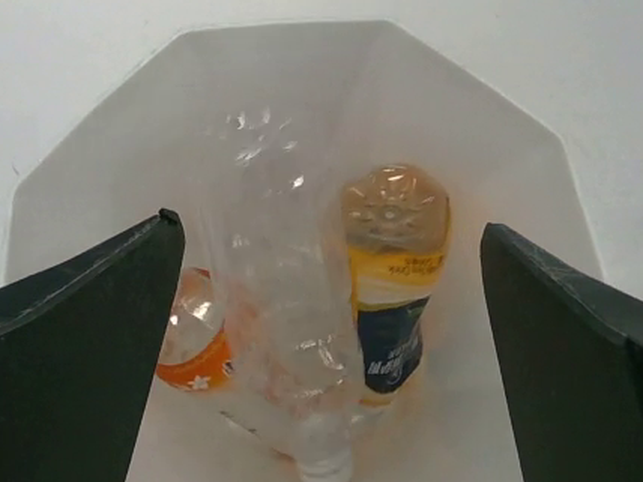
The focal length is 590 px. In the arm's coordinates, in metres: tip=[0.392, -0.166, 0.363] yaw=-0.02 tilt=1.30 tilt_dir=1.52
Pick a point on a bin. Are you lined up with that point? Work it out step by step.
Bin: at (96, 129)
Spot straight below the gripper: (292, 362)
Gap right in the picture ≈ -0.084 m
Gap up in the picture ≈ 0.057 m
Picture right, in the arm's axes = (cos(yaw), sin(yaw)) = (cos(-0.02), sin(-0.02)) = (1.000, -0.020)
Picture up, in the arm's axes = (-sin(yaw), cos(yaw)) = (0.020, 1.000)
Move = gap right × picture right + gap up × picture up = -0.084 × (1.000, -0.020) + 0.057 × (0.020, 1.000) = (-0.083, 0.059) m
Goal = tip + move = (0.392, -0.166) + (-0.083, 0.059) = (0.309, -0.107) m
Length of the move = √((-0.083)² + 0.059²) = 0.102 m
Lined up (within 0.02 m)? 0.102 ≥ 0.02, so no
